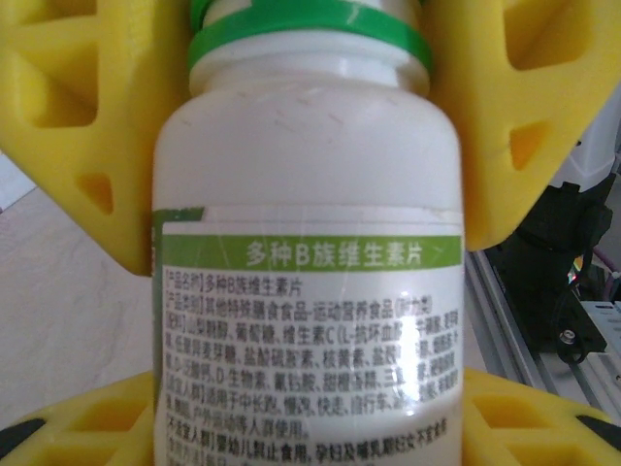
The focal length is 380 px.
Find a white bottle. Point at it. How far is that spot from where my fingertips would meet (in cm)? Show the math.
Where the fingertips would meet: pixel (308, 378), depth: about 9.3 cm
White bottle: pixel (309, 225), depth: about 4.4 cm
Forward = object depth - fingertip depth = 4.4 - 9.3 = -4.9 cm
Right of the fingertips: about 0.0 cm
Down from the fingertips: about -3.6 cm
Distance = sqrt(forward^2 + right^2 + down^2) = sqrt((-4.9)^2 + 0.0^2 + (-3.6)^2) = 6.1 cm
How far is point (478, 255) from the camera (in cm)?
48.5
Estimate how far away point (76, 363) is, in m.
0.376
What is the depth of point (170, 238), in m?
0.049
